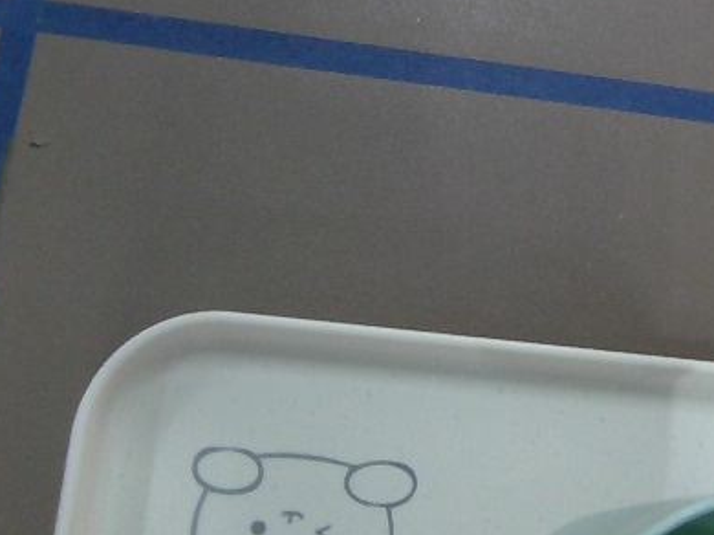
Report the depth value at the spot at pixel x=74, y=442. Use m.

0.227 m.

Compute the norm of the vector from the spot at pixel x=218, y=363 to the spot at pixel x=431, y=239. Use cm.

6.8 cm.

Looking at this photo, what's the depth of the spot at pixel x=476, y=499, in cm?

23.3 cm.

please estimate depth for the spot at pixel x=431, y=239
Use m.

0.244 m.

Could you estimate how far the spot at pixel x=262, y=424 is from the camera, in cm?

23.4 cm.

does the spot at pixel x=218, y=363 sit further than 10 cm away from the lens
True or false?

True.

